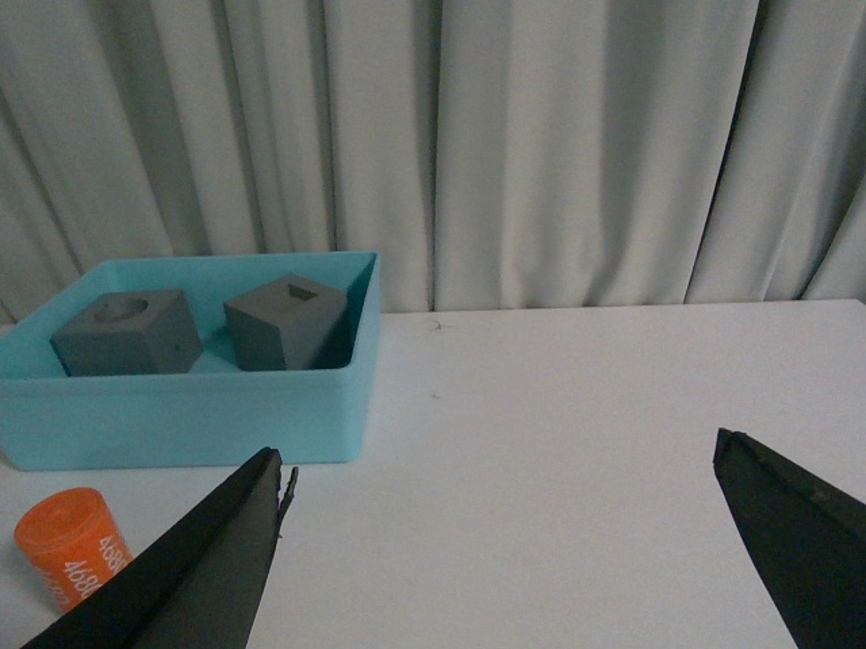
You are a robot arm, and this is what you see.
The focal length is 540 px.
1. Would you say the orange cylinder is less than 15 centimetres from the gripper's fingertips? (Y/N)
N
